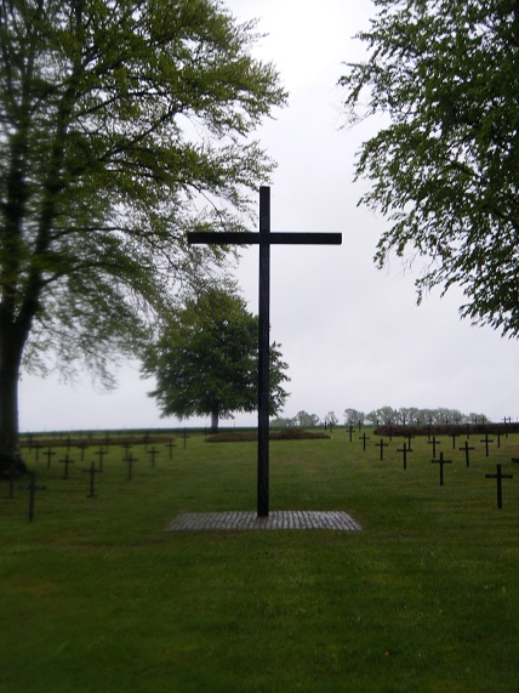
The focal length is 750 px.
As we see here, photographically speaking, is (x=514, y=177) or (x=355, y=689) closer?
(x=355, y=689)

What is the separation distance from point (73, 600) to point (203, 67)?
20795mm

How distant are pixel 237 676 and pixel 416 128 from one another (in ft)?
73.5

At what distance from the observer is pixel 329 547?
1095cm

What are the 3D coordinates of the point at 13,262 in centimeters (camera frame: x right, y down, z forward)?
(-330, -113, 1003)

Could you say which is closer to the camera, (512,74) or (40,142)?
(40,142)

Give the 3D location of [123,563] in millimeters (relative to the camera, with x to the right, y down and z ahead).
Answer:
(-1853, 2947, 10125)

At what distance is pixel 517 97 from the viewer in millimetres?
22828

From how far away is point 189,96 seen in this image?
77.8 ft

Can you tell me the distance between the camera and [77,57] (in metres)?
19.8

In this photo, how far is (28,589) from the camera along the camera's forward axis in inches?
349

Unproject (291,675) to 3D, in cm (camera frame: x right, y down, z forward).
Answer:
(25, 258, 586)

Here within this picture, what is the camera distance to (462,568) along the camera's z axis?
9586mm

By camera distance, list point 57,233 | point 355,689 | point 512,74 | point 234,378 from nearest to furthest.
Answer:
point 355,689
point 57,233
point 512,74
point 234,378

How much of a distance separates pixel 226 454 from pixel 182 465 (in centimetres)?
467

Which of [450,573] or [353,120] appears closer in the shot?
[450,573]

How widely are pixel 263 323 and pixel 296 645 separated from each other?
8.48 m

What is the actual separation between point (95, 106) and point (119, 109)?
77 centimetres

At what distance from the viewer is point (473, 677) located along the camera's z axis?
586 cm

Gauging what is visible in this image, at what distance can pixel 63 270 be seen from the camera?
1076 cm

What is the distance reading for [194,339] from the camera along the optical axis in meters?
53.2

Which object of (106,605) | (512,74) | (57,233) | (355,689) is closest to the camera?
(355,689)

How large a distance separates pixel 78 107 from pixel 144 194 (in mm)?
3232
